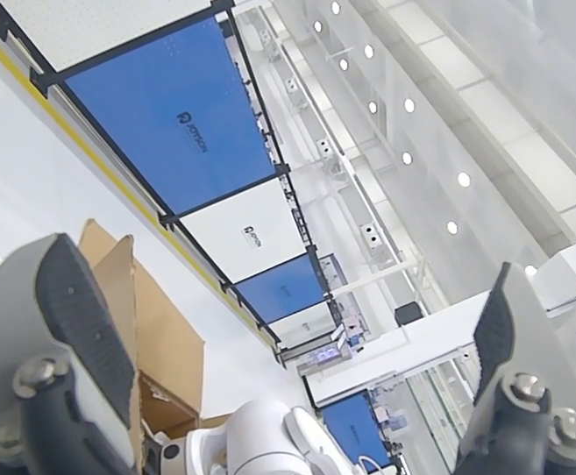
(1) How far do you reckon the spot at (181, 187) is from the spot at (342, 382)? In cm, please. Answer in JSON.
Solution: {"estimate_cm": 418.1}
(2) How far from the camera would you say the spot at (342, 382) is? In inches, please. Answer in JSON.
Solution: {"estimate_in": 242.8}
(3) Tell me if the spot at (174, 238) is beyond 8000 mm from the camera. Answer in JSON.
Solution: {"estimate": false}
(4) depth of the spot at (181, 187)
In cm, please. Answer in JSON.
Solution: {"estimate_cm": 329.1}
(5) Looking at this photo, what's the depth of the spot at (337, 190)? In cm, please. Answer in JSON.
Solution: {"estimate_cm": 757.9}
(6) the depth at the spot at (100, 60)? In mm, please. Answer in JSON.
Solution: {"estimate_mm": 2323}
